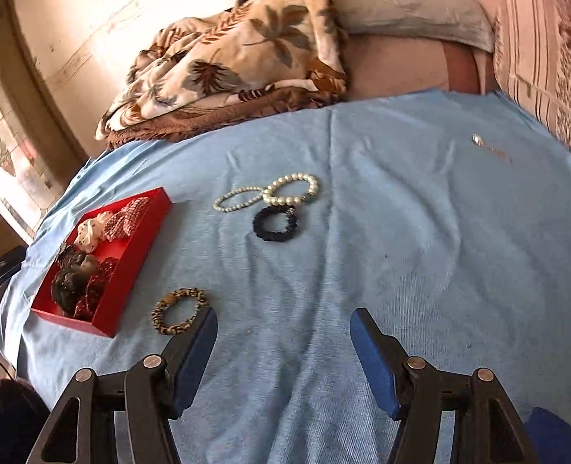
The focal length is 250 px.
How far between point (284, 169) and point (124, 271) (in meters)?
0.257

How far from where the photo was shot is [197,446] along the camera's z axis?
13.3 centimetres

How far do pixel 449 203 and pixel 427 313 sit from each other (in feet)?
0.437

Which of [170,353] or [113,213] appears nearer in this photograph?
[170,353]

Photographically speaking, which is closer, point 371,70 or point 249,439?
point 249,439

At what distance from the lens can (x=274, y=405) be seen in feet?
0.490

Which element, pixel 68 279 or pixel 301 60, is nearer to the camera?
pixel 68 279

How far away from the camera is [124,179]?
21.56 inches

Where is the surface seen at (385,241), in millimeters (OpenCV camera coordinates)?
(95, 9, 227)

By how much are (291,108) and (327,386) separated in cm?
54.4

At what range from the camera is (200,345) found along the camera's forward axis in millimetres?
86

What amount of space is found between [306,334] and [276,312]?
3.3 cm

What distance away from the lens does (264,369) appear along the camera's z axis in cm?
17.2

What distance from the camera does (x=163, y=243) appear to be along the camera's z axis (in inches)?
12.59

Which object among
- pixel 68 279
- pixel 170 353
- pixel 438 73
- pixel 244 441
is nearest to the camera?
pixel 170 353

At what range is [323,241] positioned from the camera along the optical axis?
0.819 feet

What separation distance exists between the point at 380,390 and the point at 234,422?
13.3cm

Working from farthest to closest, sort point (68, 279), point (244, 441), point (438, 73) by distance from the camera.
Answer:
1. point (438, 73)
2. point (68, 279)
3. point (244, 441)

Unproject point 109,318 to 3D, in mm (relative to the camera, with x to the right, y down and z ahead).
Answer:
(-201, 96, 226)

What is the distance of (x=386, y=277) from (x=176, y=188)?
1.213 ft

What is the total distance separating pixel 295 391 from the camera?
154mm

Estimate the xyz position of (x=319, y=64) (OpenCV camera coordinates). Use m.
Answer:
(0.074, -0.361, 0.456)

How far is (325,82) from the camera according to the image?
19.03 inches
